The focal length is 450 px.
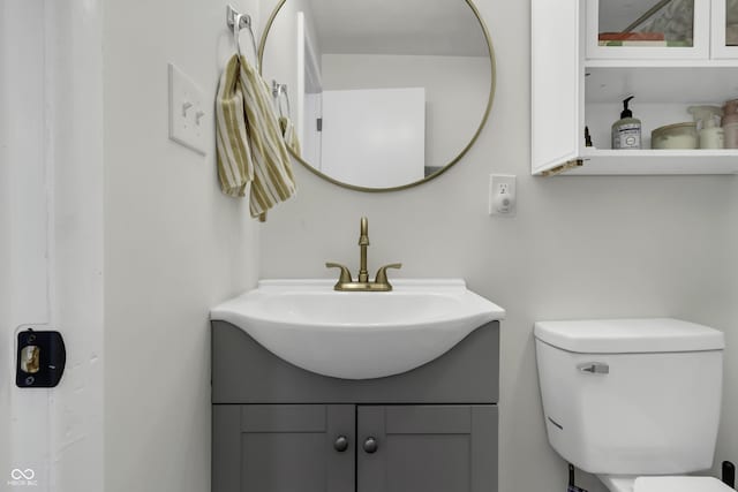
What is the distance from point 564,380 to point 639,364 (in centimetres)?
19

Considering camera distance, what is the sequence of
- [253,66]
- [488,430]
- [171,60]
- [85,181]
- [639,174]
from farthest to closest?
1. [639,174]
2. [253,66]
3. [488,430]
4. [171,60]
5. [85,181]

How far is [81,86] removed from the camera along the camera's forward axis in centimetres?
52

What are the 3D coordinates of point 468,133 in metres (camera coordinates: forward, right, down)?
(1.38, 0.30, -0.34)

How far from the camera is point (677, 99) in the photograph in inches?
52.7

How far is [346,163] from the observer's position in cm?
138

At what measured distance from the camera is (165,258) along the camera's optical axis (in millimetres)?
738

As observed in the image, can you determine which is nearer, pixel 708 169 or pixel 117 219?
pixel 117 219

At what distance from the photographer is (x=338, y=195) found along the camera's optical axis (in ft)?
4.56

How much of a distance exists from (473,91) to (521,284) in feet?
1.98

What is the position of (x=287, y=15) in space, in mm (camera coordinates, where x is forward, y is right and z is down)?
(1392, -249, -706)

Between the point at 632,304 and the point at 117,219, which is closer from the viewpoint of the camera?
the point at 117,219

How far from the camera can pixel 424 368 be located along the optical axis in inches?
36.2

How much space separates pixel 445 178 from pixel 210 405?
90 centimetres

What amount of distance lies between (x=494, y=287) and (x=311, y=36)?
3.12 feet

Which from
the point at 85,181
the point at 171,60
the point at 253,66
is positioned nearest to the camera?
the point at 85,181

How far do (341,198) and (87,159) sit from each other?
0.90 metres

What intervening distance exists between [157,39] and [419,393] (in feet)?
2.57

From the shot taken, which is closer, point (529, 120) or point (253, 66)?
point (253, 66)

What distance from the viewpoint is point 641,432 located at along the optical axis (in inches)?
46.6

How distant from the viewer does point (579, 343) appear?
1.19 meters

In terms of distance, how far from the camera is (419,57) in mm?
1369

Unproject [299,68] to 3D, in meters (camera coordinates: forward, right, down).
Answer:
(1.39, -0.21, -0.54)
